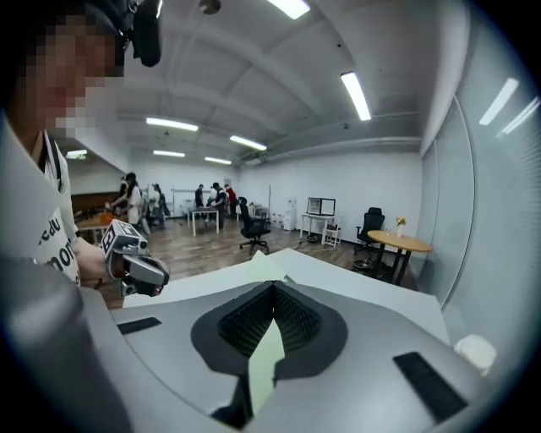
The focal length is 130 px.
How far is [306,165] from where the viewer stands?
4.129 metres

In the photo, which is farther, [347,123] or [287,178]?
[287,178]

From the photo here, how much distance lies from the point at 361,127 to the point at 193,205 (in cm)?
701.7

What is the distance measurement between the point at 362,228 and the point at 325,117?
3221mm

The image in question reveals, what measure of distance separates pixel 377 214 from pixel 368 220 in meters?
0.249

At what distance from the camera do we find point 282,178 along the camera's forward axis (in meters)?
4.900

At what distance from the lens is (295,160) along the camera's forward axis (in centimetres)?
443.9

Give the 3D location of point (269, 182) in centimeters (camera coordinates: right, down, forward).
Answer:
(-20.3, -154.8, 544.9)

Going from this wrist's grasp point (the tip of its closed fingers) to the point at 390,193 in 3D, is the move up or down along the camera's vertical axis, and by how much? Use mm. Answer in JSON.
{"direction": "up", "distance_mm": 642}

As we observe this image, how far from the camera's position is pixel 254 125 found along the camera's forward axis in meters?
3.537

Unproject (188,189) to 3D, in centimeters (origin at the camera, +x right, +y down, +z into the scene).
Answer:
(-407.3, -134.3, 542.6)

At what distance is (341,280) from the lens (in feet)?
1.917

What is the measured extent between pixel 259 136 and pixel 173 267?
4668mm

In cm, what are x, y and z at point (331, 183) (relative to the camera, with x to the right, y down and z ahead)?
(171.9, -103.4, 355.5)

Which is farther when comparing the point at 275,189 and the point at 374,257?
the point at 275,189

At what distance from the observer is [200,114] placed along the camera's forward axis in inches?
108.87

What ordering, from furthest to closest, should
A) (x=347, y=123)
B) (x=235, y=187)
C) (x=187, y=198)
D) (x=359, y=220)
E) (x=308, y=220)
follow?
(x=235, y=187) > (x=187, y=198) > (x=308, y=220) > (x=359, y=220) > (x=347, y=123)

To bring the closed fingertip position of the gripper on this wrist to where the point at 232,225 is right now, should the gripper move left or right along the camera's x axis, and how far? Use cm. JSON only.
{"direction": "left", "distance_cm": 154.0}

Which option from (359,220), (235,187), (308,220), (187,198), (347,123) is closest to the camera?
(347,123)

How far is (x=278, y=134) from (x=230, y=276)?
4755 millimetres

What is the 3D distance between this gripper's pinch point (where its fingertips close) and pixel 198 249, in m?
2.860

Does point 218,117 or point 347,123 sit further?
point 218,117

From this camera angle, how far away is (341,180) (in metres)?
3.334

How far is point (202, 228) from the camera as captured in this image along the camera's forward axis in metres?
3.941

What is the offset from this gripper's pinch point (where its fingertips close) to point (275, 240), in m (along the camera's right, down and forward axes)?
(0.062, 0.545, 3.218)

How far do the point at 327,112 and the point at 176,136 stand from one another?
5.118m

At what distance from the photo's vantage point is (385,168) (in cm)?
245.3
